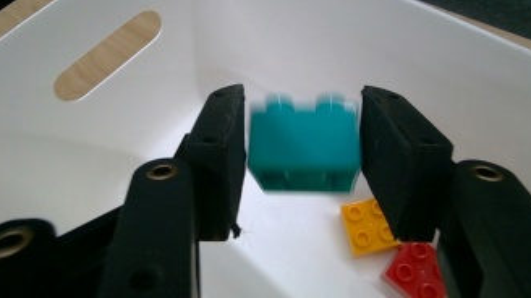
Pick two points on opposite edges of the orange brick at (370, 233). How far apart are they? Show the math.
True span ≈ 3.0 cm
Opposite edges: (360, 202), (376, 251)
Apparent span = √((376 − 360)² + (251 − 202)²) = 52 px
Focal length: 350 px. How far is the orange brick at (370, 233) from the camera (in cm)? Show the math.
Distance = focal length × true span ÷ apparent span = 350 × 3.0 ÷ 52 = 20.2 cm
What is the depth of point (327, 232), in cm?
24.5
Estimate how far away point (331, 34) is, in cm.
20.5
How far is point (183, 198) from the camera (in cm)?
6.2
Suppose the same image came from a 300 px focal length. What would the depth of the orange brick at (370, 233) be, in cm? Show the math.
Distance = focal length × true span ÷ apparent span = 300 × 3.0 ÷ 52 = 17.3 cm
